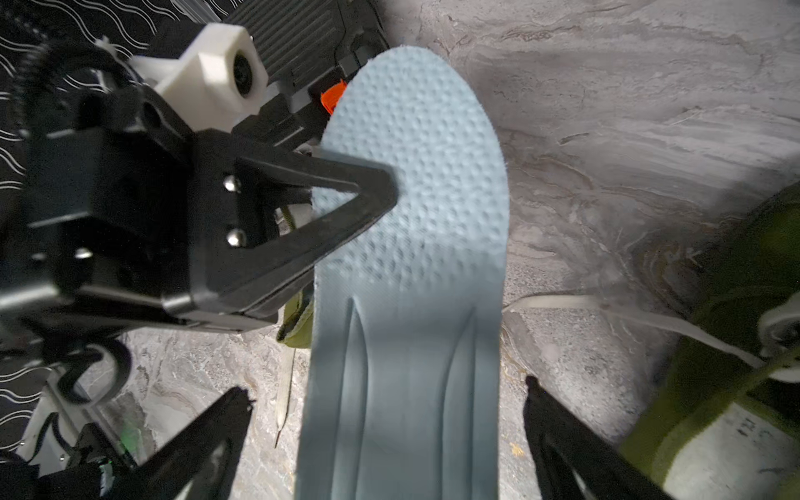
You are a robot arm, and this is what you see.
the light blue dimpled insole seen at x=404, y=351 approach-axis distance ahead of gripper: 1.7 centimeters.
